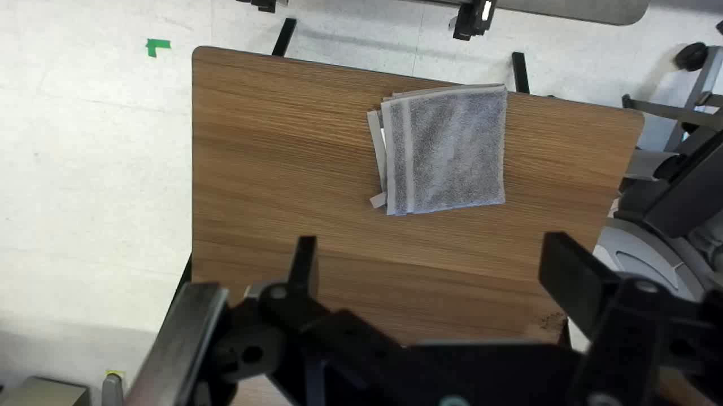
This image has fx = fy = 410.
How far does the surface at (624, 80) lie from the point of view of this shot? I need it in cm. About 122.6 cm
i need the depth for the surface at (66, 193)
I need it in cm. About 149.9 cm
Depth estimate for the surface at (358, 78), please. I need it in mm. About 568 mm
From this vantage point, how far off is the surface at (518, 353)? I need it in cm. About 9.3 cm
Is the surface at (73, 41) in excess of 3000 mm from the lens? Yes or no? No
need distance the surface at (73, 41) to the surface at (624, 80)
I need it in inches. About 66.4 in
